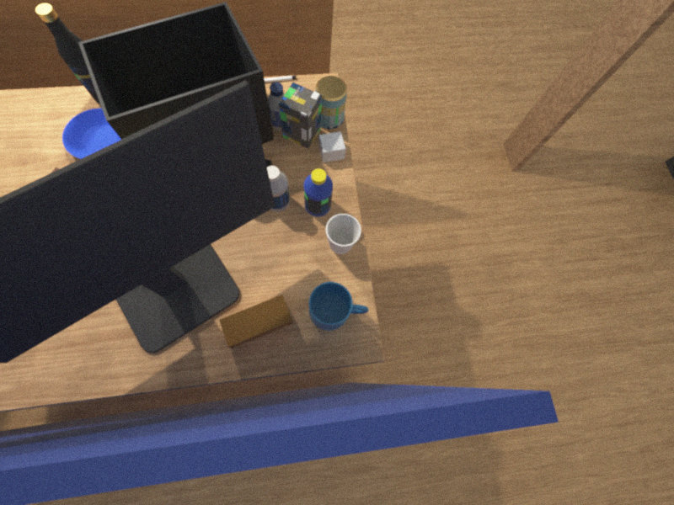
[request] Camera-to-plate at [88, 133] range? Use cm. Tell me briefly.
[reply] 89.8 cm.
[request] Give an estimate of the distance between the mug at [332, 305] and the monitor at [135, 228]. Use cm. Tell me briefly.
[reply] ~42.0 cm
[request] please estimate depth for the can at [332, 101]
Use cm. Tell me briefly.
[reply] About 85.1 cm from the camera.
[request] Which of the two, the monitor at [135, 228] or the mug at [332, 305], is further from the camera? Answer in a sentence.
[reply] The mug is further away.
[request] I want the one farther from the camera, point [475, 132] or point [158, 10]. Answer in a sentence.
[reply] It's point [475, 132].
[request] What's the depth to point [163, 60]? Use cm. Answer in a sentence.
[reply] Point [163, 60] sits about 82.1 cm away.
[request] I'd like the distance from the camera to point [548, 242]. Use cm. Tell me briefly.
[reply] Estimated at 186.4 cm.
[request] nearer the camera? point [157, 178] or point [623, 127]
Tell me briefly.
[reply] Point [157, 178], by the look of it.
